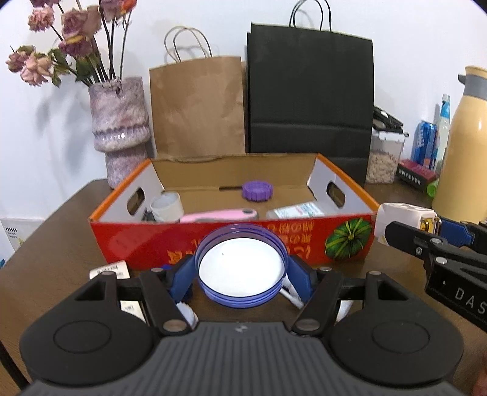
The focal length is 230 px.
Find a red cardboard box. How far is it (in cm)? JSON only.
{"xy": [146, 240], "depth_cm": 22.0}
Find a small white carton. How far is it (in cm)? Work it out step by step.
Location: (297, 210)
Edges: (267, 213), (319, 208)
Size in pixels = √((319 − 267)² + (213 − 208)²) = 52 px
Physical size ≈ 6.9 cm
Depth = focal length × physical size ÷ size in pixels = 230 × 6.9 ÷ 52 = 30.5 cm
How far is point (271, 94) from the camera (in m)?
0.38
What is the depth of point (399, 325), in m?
0.05
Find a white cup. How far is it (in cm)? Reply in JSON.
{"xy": [166, 207], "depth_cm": 28.9}
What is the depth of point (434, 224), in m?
0.13
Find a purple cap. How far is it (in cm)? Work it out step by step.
Location: (257, 190)
Edges: (242, 190), (272, 192)
Size in pixels = √((272 − 242)² + (192 − 190)²) = 30 px
Physical size ≈ 5.3 cm
Depth = focal length × physical size ÷ size in pixels = 230 × 5.3 ÷ 30 = 40.6 cm
